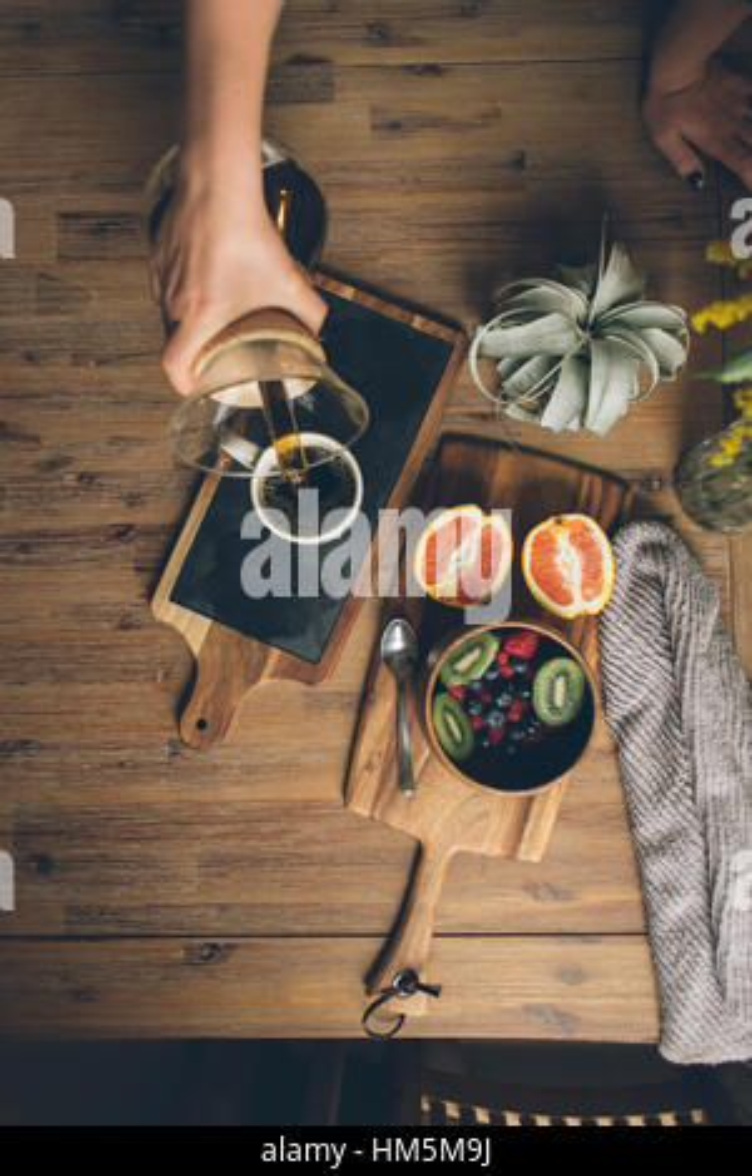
| the bowl of fruit salad near x=510, y=705 width, estimated (centimeters) | 13.6 |
| the kiwi slice near x=452, y=728 longest dimension (centimeters) | 5.4 |
| width (the grapefruit half near x=570, y=565) (centimeters) | 8.2 |
| the dark ceramic bowl near x=527, y=758 depth value (centimeters) | 88.6 |
| the wooden serving board near x=442, y=788 maximum length (centimeters) | 48.6 |
| the dark ceramic bowl near x=527, y=758 real width (centimeters) | 13.5 |
